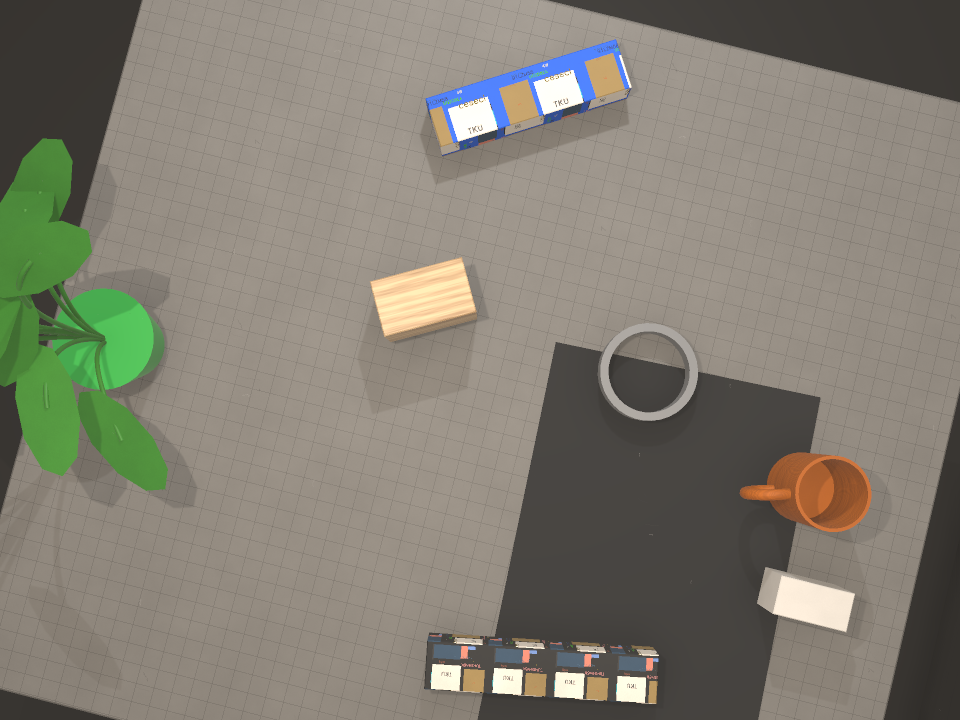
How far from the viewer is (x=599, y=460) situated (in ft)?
3.49

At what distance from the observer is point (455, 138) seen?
1.04m

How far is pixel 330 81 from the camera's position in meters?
1.09

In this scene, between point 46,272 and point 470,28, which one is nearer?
point 46,272

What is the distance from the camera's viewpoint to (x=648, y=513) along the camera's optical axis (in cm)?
106.0

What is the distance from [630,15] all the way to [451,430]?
972 mm

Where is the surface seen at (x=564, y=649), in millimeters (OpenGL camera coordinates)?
(77, -263, -1016)

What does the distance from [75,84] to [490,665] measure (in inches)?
48.24

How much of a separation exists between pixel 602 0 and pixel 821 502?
101.4 centimetres

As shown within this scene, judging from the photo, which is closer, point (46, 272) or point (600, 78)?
point (46, 272)

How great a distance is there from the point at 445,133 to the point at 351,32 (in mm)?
149

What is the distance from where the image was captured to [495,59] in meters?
1.09

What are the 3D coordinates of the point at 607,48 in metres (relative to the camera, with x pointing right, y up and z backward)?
(0.119, 0.292, -1.046)

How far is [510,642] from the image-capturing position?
1.03 metres

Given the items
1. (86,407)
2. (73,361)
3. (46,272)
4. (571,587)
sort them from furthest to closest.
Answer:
1. (571,587)
2. (73,361)
3. (86,407)
4. (46,272)

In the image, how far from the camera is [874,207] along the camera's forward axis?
1.08m

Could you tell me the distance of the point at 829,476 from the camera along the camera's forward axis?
105.8 centimetres

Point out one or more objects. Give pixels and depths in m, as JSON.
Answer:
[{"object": "mug", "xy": [821, 491], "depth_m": 1.057}, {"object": "box", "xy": [806, 599], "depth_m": 0.997}]
